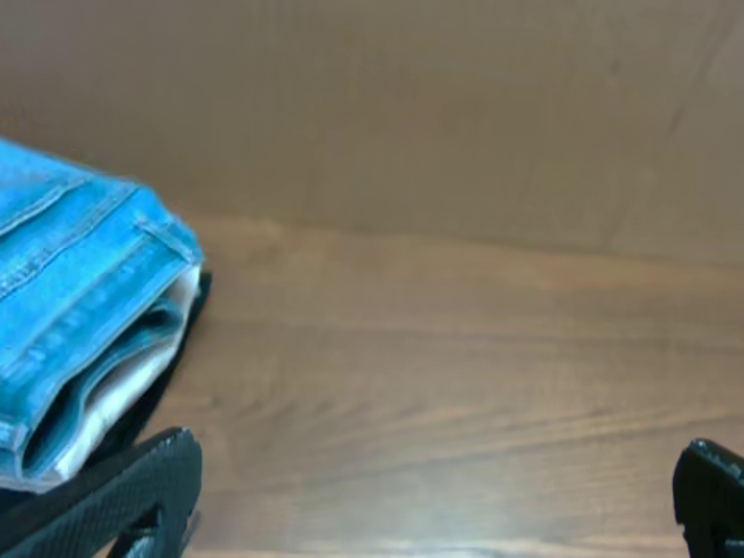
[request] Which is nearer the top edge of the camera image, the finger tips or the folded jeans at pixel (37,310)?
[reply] the folded jeans at pixel (37,310)
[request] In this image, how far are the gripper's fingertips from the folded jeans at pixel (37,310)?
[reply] 32.4 cm
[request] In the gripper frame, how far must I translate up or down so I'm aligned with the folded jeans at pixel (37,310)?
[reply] down by 7.9 cm
